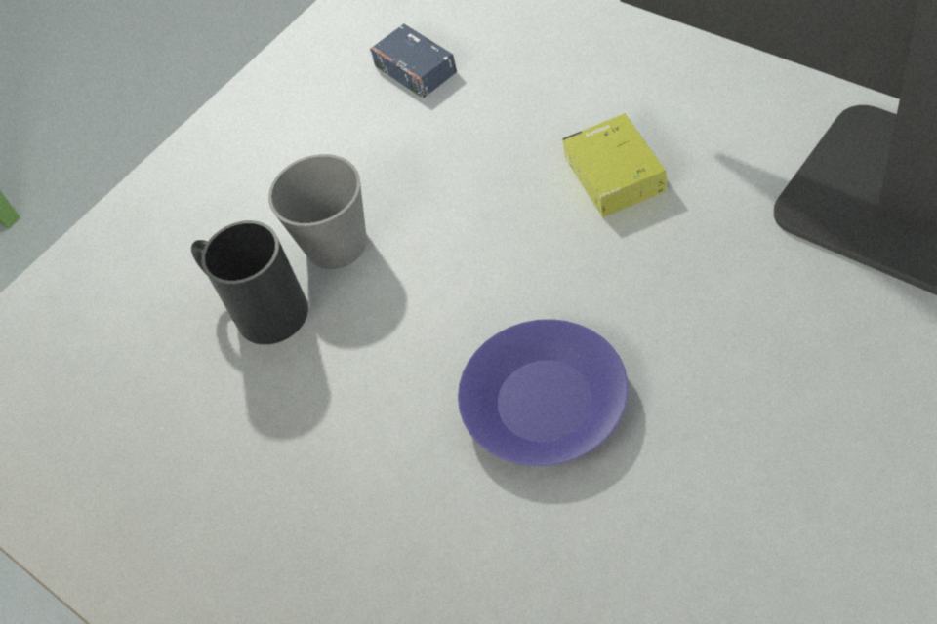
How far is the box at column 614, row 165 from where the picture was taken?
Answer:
Depth: 108.3 cm.
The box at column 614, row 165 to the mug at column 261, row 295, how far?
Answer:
They're about 34.7 cm apart.
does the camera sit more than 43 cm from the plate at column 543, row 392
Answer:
yep
